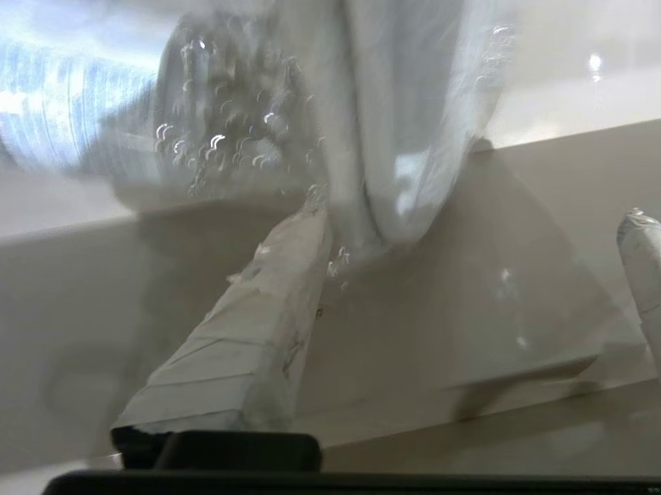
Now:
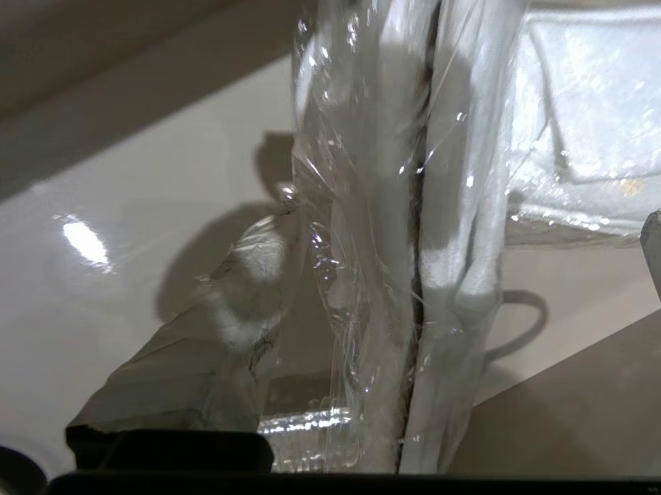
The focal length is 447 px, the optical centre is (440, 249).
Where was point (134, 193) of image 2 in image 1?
out of view
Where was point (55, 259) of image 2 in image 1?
out of view
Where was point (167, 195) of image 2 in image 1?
out of view
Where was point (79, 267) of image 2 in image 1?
out of view
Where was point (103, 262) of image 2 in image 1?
out of view
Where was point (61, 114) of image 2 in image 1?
out of view
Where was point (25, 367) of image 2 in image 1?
out of view
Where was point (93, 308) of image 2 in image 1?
out of view
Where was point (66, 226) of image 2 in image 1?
out of view
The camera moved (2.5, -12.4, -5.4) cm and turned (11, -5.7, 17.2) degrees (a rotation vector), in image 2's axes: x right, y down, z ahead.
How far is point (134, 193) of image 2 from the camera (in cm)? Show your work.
In image 1: out of view, so can't triangulate
Depth ≈ 21.2 cm
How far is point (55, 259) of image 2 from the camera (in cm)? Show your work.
In image 1: out of view, so can't triangulate
Depth ≈ 21.5 cm
